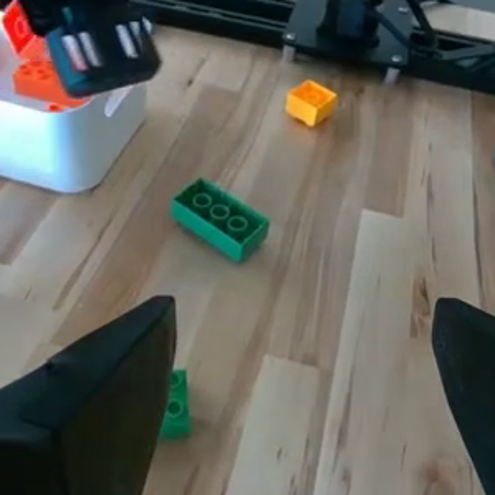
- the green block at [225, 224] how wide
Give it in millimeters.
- From the image, the width of the green block at [225, 224] is estimated at 37 millimeters.
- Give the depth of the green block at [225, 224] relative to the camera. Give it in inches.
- In this image, the depth of the green block at [225, 224] is roughly 14.6 inches.
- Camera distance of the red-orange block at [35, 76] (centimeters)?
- The red-orange block at [35, 76] sits 44.9 centimeters from the camera.
